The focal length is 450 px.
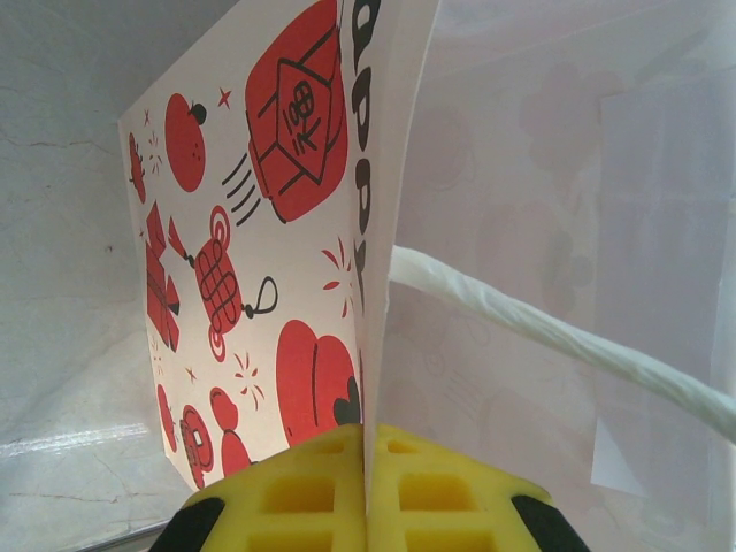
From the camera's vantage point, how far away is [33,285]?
238mm

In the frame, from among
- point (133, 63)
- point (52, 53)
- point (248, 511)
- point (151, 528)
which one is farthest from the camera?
point (151, 528)

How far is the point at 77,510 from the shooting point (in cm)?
25.9

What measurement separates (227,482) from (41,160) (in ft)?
0.798

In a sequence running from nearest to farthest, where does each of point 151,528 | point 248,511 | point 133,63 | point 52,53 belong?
point 248,511
point 52,53
point 133,63
point 151,528

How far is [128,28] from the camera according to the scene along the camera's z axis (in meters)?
0.256

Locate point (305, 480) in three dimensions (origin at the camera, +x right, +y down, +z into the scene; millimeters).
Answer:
(-9, 32, 70)

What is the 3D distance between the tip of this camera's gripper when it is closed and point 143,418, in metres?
0.234

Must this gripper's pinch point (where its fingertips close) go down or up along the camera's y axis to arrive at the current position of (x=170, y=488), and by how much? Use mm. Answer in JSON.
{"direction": "down", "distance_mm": 102}

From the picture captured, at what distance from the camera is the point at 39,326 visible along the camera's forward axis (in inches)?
9.49

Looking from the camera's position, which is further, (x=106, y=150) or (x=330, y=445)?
(x=106, y=150)

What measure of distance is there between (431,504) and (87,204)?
0.256 m

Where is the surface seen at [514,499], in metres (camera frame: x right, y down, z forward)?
(0.021, 0.031, 0.062)

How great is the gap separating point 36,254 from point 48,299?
2.5 cm

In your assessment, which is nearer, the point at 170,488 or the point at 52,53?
the point at 52,53

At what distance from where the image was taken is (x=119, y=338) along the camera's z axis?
0.872 ft

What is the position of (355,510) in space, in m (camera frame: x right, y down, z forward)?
(-0.001, 0.031, 0.060)

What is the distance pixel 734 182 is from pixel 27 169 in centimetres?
36.0

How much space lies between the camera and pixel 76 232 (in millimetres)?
248

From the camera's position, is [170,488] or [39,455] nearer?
[39,455]

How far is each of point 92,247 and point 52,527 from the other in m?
0.159

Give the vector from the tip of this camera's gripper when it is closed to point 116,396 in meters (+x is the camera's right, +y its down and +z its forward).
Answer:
(-0.147, 0.036, 0.174)

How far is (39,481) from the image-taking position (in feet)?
0.808

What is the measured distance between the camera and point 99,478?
10.42 inches

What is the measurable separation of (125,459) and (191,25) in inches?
10.62

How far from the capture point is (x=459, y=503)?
70 mm

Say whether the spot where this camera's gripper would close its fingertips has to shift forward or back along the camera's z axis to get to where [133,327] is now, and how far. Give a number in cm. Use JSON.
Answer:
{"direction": "forward", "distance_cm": 17.7}
